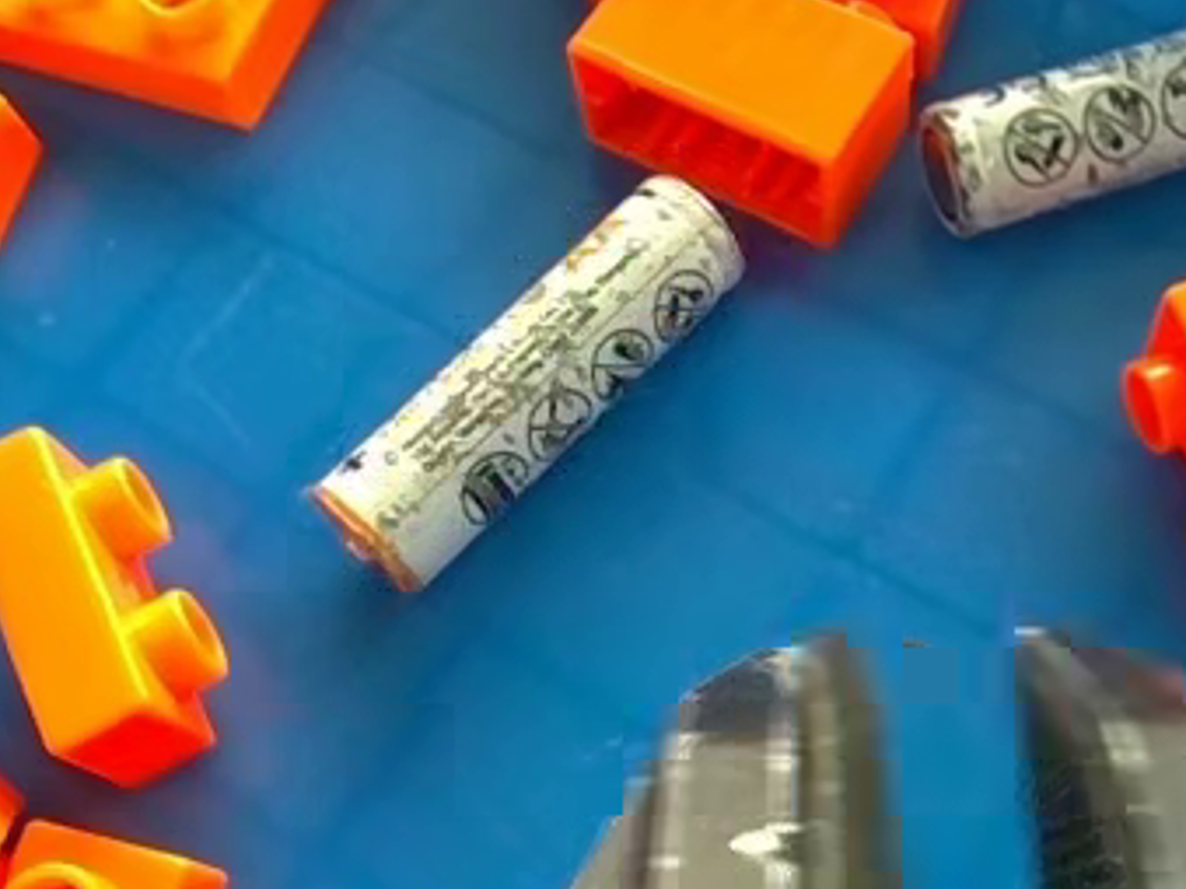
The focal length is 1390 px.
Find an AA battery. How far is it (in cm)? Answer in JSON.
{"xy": [1044, 141], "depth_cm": 14.0}
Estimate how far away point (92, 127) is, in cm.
15.9
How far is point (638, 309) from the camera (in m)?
0.138
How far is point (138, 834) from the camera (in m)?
0.128
